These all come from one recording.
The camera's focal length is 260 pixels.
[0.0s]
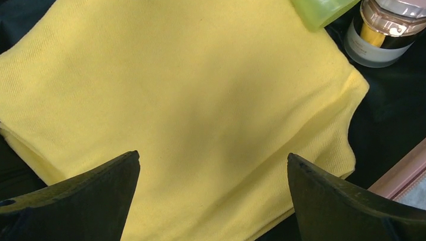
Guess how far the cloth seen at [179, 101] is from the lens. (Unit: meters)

0.235

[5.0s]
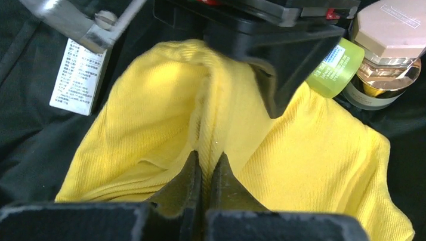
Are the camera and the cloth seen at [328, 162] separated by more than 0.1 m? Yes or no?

Yes

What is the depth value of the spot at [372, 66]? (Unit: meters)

0.217

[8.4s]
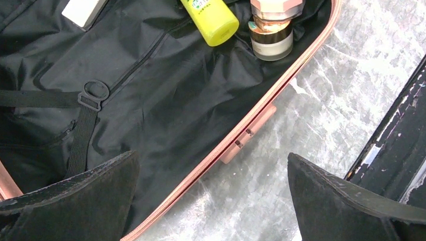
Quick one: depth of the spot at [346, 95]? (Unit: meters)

0.350

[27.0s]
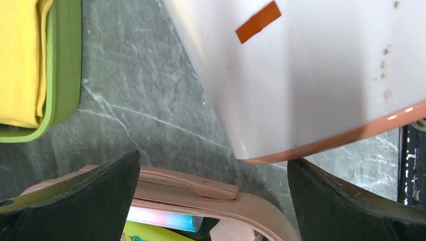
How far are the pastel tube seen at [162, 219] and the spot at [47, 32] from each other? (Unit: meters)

0.279

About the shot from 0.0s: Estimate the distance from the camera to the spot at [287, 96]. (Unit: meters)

0.230

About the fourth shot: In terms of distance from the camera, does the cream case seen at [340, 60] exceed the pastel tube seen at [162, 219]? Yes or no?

No

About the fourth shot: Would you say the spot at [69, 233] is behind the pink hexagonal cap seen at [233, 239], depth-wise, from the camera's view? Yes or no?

No

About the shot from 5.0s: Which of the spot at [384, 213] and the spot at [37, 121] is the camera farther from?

spot at [37, 121]

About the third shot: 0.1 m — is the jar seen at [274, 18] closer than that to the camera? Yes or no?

No

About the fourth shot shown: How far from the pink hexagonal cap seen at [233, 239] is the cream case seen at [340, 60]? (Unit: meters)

0.264

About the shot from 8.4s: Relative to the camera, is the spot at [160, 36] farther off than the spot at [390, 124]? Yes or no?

Yes

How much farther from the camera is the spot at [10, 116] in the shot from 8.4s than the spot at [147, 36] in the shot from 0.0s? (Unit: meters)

0.122

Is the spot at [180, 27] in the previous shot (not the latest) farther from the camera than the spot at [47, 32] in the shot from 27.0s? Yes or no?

Yes

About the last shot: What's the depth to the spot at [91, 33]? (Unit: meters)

0.411

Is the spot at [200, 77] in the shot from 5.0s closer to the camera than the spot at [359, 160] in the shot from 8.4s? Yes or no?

Yes

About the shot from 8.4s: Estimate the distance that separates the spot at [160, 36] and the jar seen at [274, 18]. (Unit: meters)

0.170

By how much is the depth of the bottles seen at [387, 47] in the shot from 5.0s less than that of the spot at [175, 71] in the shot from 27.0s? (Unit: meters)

0.186

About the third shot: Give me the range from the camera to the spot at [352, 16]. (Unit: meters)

0.377

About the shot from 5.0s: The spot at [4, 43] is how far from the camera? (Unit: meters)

0.222

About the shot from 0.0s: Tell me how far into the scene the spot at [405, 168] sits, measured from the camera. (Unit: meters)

0.160

